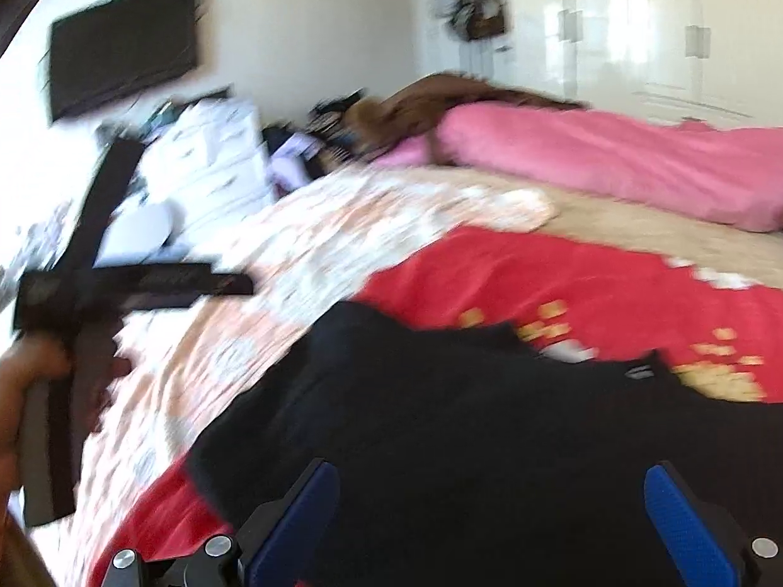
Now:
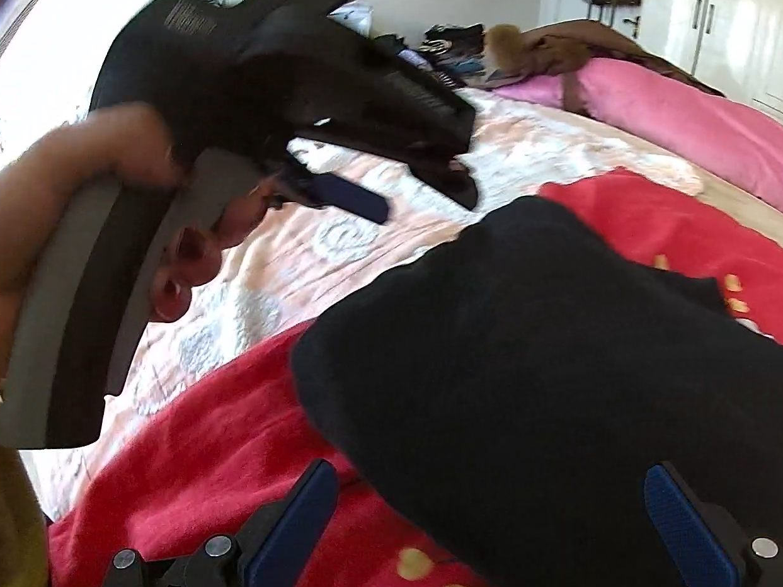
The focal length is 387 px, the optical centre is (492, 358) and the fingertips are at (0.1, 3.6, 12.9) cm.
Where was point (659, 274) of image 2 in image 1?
[458, 334]
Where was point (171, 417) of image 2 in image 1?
[135, 515]
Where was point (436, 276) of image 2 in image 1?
[264, 393]
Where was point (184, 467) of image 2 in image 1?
[147, 545]
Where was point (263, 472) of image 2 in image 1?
[189, 539]
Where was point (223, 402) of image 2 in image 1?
[162, 500]
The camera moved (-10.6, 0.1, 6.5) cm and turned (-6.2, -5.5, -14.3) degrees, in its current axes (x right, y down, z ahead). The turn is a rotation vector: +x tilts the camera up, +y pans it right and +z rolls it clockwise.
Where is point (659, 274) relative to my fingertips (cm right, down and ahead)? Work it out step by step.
Same point in image 1: (458, 334)
Lens distortion: too large to triangulate
Depth: about 24.9 cm
Right of the camera: about 11.7 cm
Down from the camera: about -5.9 cm
From the fingertips = (right, down, depth) - fingertips = (11.7, -5.9, 24.9) - (0.1, 3.6, 12.9) = (11.6, -9.5, 12.0) cm
Would closing now pinch that exact spot? no
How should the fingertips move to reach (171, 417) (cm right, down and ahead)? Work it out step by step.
Same point in image 1: (135, 515)
Lens distortion: too large to triangulate
Depth: about 13.8 cm
Right of the camera: about -15.5 cm
Down from the camera: about 2.8 cm
From the fingertips = (right, down, depth) - fingertips = (-15.5, 2.8, 13.8) - (0.1, 3.6, 12.9) = (-15.6, -0.8, 0.9) cm
Would closing now pinch that exact spot? no
